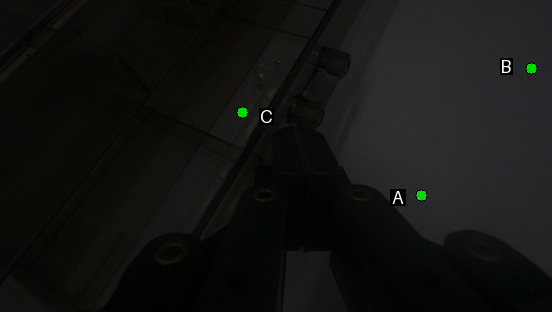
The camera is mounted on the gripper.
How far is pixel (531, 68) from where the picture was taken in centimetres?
11.8 cm
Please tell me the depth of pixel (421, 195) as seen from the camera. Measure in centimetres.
10.2 cm
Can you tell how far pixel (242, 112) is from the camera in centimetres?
12.8 cm
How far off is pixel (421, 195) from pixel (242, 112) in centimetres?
8.0 cm
